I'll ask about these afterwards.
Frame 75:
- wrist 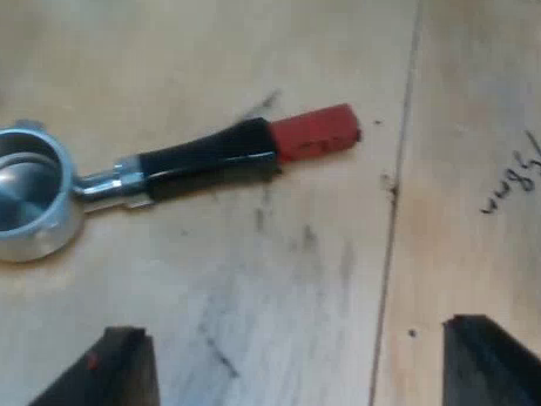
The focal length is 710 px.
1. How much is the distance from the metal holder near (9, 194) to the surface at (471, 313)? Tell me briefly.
~9.3 in
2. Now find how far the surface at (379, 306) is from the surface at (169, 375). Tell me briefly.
roughly 4.2 in
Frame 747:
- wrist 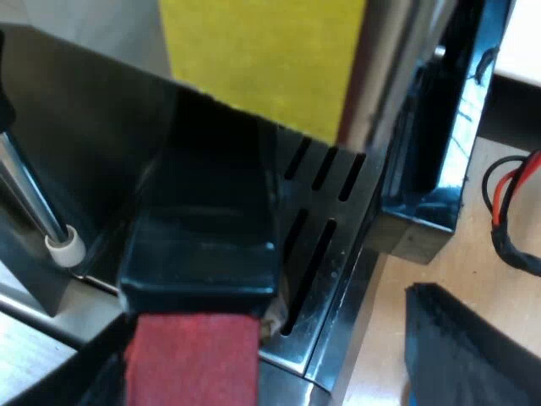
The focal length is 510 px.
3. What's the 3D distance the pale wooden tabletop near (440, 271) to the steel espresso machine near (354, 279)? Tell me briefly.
approx 3.6 in
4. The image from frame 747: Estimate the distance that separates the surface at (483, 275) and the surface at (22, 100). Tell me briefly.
~10.5 in
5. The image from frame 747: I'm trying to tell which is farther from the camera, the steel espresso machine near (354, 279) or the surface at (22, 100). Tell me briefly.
My answer is the steel espresso machine near (354, 279).
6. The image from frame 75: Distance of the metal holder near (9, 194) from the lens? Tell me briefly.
Somewhere near 14.1 in.
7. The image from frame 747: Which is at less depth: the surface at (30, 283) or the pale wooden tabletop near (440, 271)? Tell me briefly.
The surface at (30, 283) is the nearer one.
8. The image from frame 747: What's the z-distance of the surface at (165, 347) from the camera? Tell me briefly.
I'd say 3.2 in.
